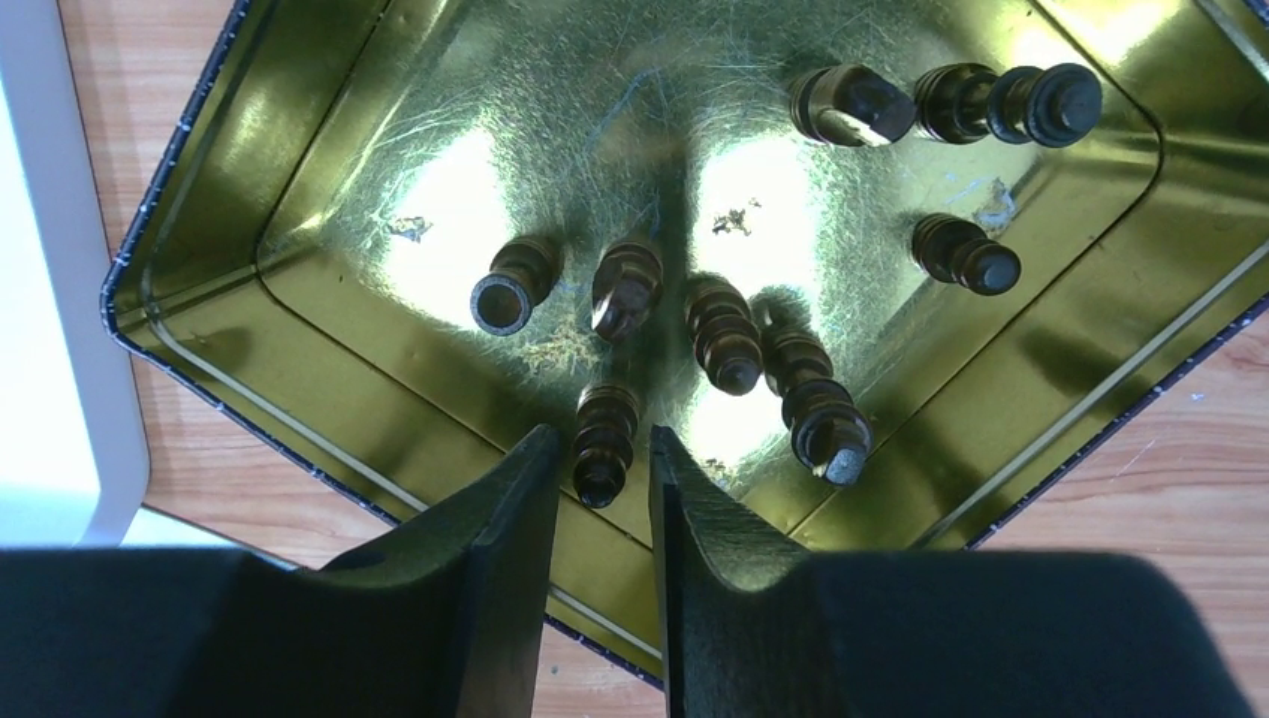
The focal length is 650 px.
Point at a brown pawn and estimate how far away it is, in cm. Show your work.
Location: (720, 317)
Edges: (693, 344), (755, 327)
Size in the image = sqrt((755 - 693)^2 + (344 - 327)^2) = 64 px
True size: about 1.4 cm
Distance = focal length * true size / size in the image = 650 * 1.4 / 64 = 14.2 cm
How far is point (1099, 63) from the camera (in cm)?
14.5
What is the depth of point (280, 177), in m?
0.153
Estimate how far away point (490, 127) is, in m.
0.156
